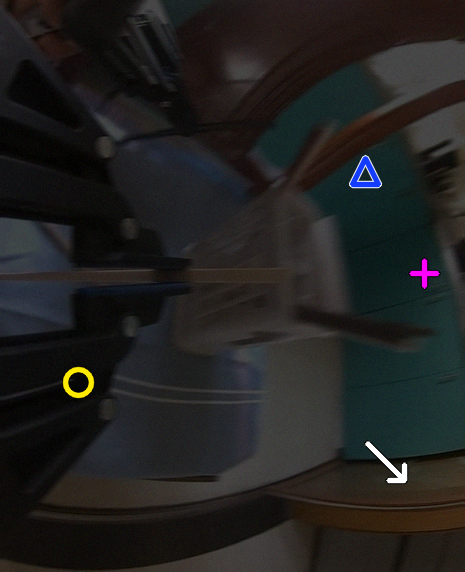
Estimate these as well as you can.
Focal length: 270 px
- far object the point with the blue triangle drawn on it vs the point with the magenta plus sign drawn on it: point with the magenta plus sign drawn on it
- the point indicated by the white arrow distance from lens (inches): 26
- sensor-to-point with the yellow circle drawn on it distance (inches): 3
